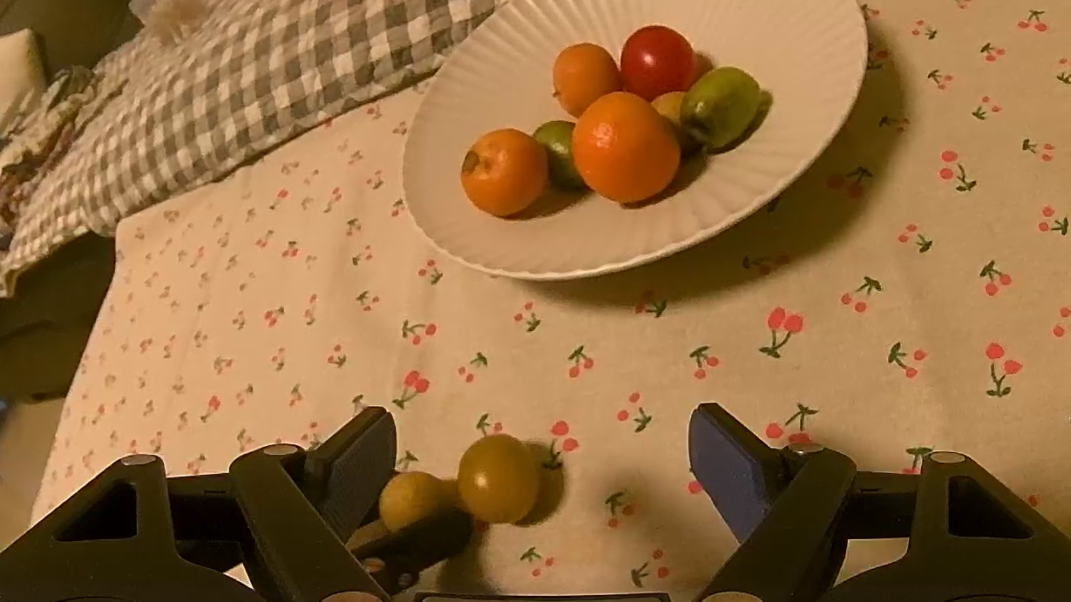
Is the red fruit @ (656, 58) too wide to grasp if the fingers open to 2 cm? yes
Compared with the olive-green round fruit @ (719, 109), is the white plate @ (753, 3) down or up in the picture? up
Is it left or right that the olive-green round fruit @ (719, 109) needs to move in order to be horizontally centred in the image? left
